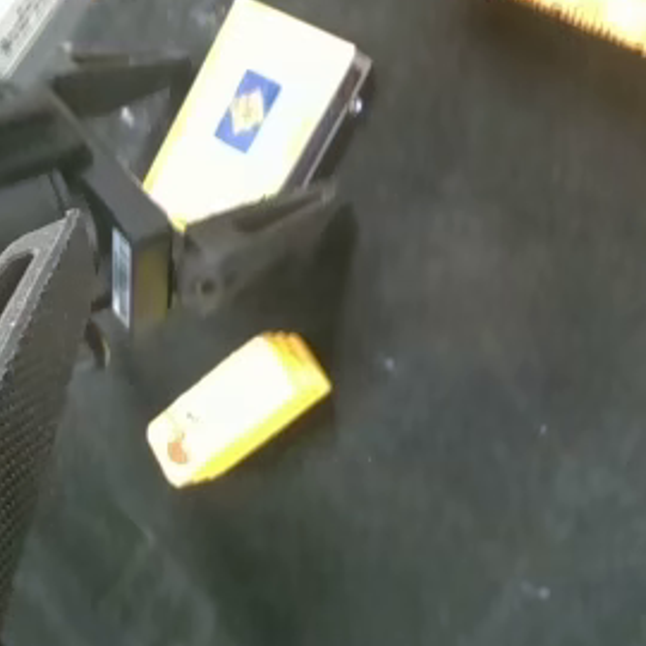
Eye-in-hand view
Input: How long is the yellow block seen at (269, 384) in actual size? Reply in plain English.
Output: From one end to the other, the yellow block seen at (269, 384) is roughly 7.2 centimetres.
Input: Am I right that the yellow block seen at (269, 384) is wider than 7 centimetres? Answer yes or no.
Output: No.
Input: Tell me how far into the scene the yellow block seen at (269, 384) sits, measured from the camera. Reply in plain English.
Output: The camera sees the yellow block seen at (269, 384) at a depth of 28.8 centimetres.
